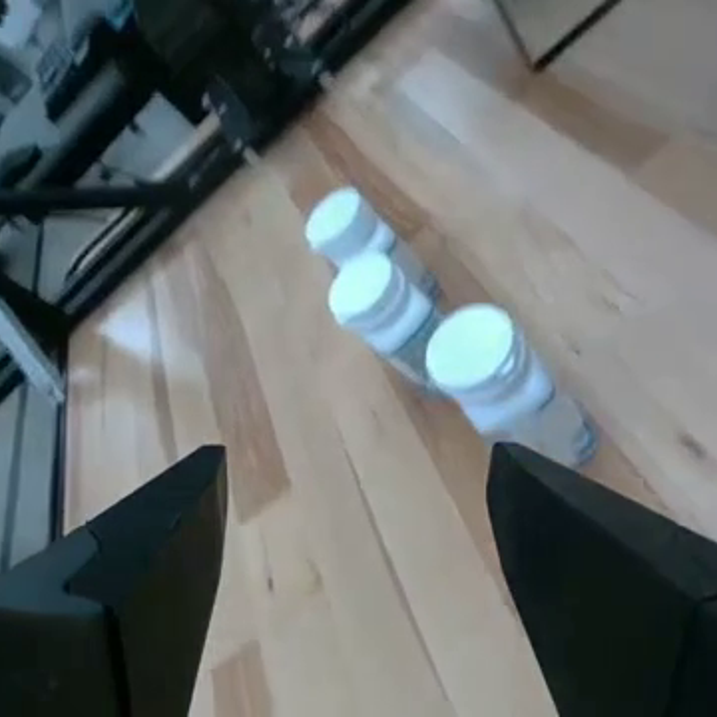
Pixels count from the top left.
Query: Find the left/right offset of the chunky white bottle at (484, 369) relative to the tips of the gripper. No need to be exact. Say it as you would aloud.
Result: Six centimetres to the right
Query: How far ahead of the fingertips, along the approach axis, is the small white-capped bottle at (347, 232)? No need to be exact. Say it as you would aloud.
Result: Twenty-eight centimetres
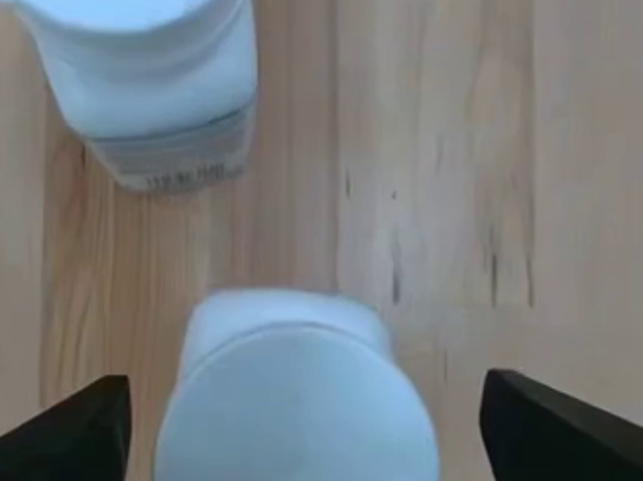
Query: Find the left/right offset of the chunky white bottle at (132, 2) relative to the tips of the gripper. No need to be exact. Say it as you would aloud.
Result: Three centimetres to the left
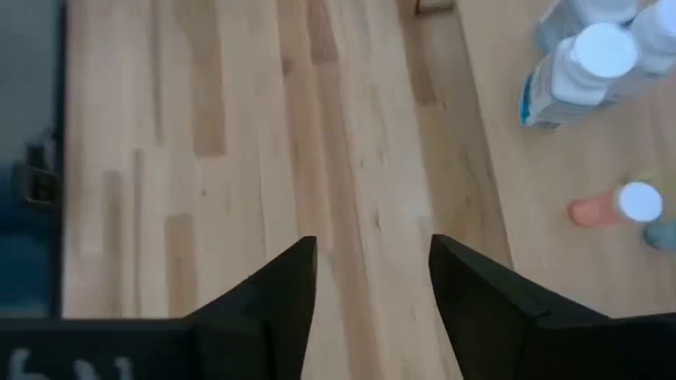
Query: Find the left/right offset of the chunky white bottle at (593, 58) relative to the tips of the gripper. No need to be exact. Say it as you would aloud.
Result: Sixteen centimetres to the right
